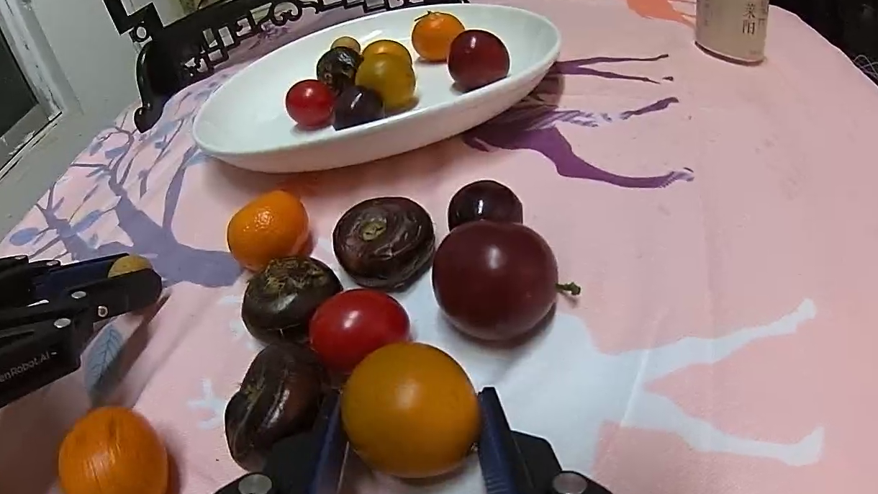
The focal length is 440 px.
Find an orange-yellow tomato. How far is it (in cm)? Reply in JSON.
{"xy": [410, 412], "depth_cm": 10.4}
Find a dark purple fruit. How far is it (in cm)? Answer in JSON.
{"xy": [486, 197], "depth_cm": 16.1}
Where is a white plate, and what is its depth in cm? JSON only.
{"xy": [242, 126], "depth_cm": 29.3}
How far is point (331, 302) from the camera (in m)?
0.143
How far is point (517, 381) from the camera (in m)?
0.136
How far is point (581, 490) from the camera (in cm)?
7.5
